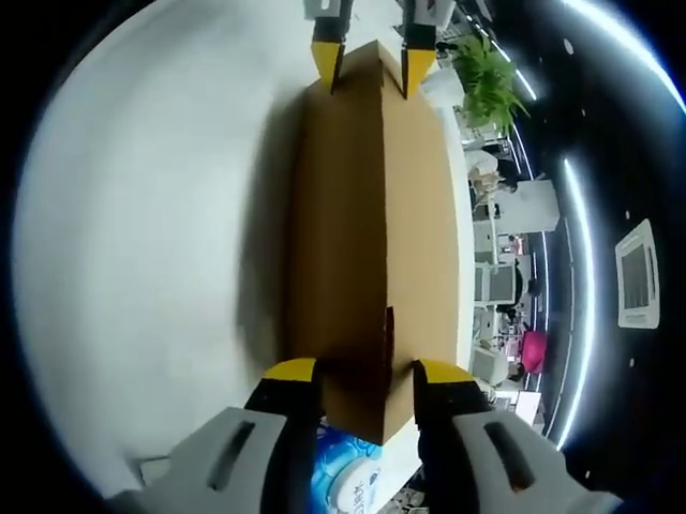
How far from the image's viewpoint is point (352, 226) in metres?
0.12

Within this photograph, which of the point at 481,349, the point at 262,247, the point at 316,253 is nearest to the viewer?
the point at 316,253

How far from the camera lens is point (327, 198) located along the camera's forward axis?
0.463 feet

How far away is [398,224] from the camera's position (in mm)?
121

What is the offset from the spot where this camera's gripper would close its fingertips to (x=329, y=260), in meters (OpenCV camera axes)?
(-0.026, -0.056, 0.002)

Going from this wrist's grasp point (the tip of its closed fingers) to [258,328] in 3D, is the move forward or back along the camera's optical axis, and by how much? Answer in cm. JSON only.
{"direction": "forward", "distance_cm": 2.5}

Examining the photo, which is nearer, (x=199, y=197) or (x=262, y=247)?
(x=199, y=197)

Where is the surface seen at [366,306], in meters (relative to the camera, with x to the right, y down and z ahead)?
(0.005, 0.023, 0.112)

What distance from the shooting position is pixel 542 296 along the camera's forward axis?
337.5 cm

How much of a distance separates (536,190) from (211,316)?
5.17 meters

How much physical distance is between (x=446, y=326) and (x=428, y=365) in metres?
0.09

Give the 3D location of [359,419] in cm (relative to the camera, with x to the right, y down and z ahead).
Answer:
(0.2, 8.9, 10.6)

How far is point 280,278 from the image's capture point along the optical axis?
0.17 m

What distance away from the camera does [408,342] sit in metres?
0.12

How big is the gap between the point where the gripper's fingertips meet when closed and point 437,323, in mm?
61

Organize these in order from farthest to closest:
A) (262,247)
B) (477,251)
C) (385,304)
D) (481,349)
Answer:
(477,251)
(481,349)
(262,247)
(385,304)

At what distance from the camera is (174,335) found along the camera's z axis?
101 mm

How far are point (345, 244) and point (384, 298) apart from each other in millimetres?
37

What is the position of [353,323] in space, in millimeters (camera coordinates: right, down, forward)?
(-1, 33, 115)

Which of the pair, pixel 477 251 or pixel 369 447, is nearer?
pixel 369 447

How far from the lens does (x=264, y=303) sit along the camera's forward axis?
15.9cm

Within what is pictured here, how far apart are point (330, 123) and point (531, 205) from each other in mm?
4889

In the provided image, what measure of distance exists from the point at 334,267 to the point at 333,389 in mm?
74

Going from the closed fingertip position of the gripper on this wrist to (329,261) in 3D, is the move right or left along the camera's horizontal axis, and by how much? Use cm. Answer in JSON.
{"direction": "left", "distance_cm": 2.6}

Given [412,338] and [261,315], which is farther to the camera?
[261,315]

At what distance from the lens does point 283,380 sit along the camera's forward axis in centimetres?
8.5

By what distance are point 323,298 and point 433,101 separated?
762 millimetres
